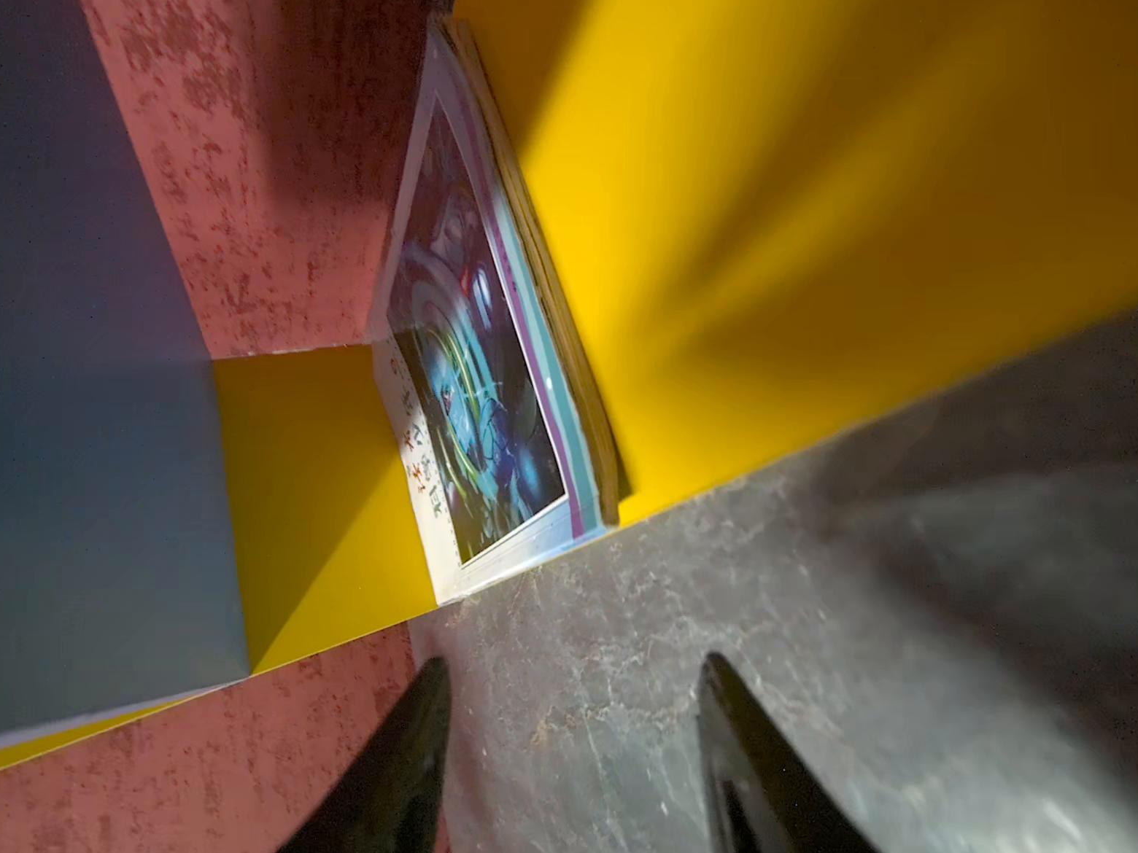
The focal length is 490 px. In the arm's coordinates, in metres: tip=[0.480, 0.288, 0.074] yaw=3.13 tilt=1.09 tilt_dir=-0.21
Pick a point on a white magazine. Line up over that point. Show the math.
White magazine: at (481, 377)
Spot straight below the gripper: (760, 598)
Offset right in the image ≈ -0.125 m
Offset up in the image ≈ 0.028 m
Image right, in the arm's axes = (cos(yaw), sin(yaw)) = (cos(3.13), sin(3.13)) = (-1.000, 0.012)
Image up, in the arm's axes = (-sin(yaw), cos(yaw)) = (-0.012, -1.000)
Move = offset right × image right + offset up × image up = -0.125 × (-1.000, 0.012) + 0.028 × (-0.012, -1.000) = (0.125, -0.030) m
Goal = tip + move = (0.480, 0.288) + (0.125, -0.030) = (0.605, 0.258) m
Distance to move = √(0.125² + (-0.030)²) = 0.129 m
Lined up already (within 0.02 m)? 0.129 ≥ 0.02, so no
